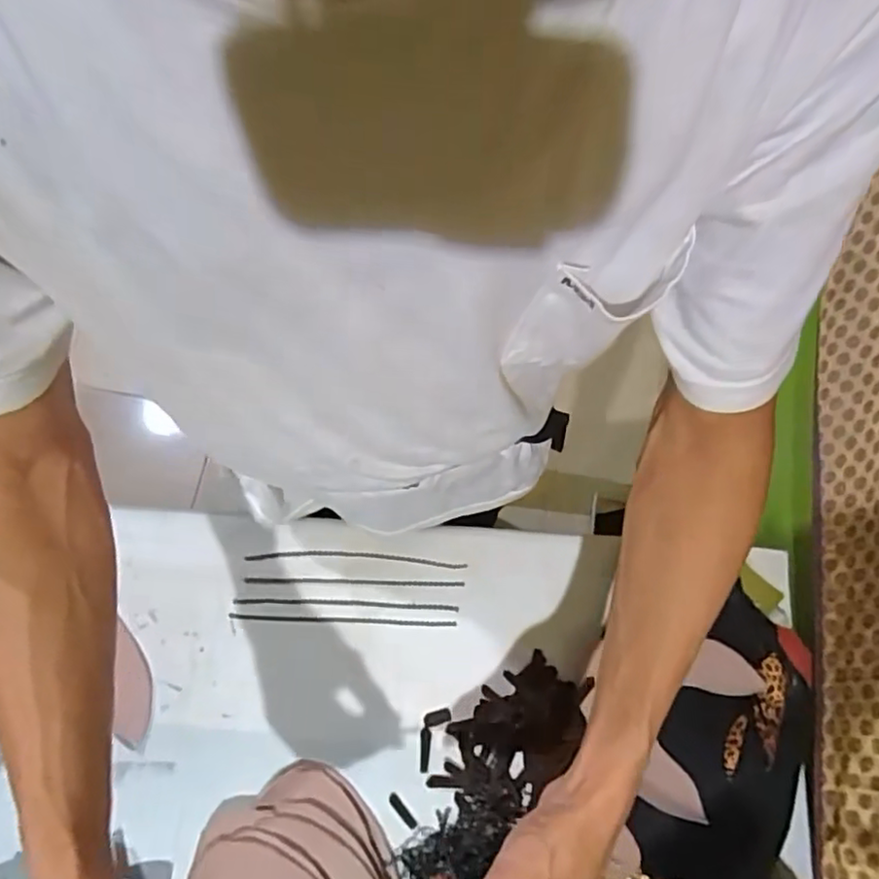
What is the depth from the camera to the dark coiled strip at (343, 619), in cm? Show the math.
Edge pixels: (229, 616), (457, 625)
Real size across the line of sight ~ 24.1 cm
Size in pixels = sqrt((457 - 229)**2 + (625 - 616)**2) = 228 px
Focal length ~ 630 px
Depth = focal length * real size / size in pixels = 630 * 24.1 / 228 = 66.6 cm
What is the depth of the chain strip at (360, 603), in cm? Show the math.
Edge pixels: (233, 601), (459, 608)
Real size across the line of sight ~ 24.1 cm
Size in pixels = sqrt((459 - 233)**2 + (608 - 601)**2) = 226 px
Depth = focal length * real size / size in pixels = 630 * 24.1 / 226 = 67.2 cm
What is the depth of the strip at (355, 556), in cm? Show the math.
Edge pixels: (244, 557), (467, 564)
Real size across the line of sight ~ 24.3 cm
Size in pixels = sqrt((467 - 244)**2 + (564 - 557)**2) = 223 px
Depth = focal length * real size / size in pixels = 630 * 24.3 / 223 = 68.7 cm
